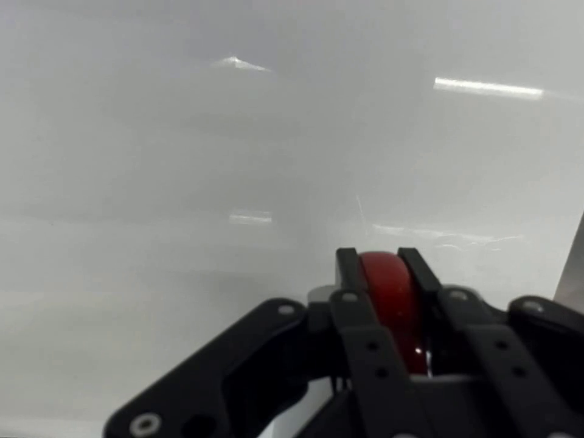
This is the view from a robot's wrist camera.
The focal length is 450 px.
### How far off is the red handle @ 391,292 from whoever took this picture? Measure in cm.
13.9 centimetres

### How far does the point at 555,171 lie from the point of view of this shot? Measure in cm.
24.0 centimetres

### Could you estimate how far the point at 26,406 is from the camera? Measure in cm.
30.0 centimetres

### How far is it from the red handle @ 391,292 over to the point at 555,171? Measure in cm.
15.8 centimetres

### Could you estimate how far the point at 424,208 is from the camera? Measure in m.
0.247 metres

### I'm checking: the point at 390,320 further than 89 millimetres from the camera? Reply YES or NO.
YES

